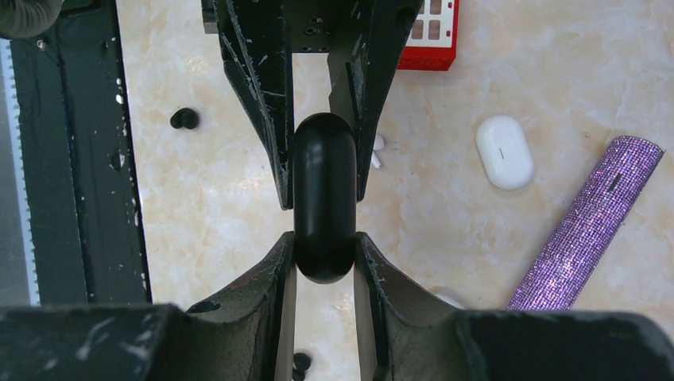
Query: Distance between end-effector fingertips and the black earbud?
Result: 25.5 centimetres.
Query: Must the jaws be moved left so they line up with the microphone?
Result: No.
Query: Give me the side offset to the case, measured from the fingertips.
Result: 14.8 centimetres to the right.
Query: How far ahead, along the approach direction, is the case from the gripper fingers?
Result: 13.7 centimetres.
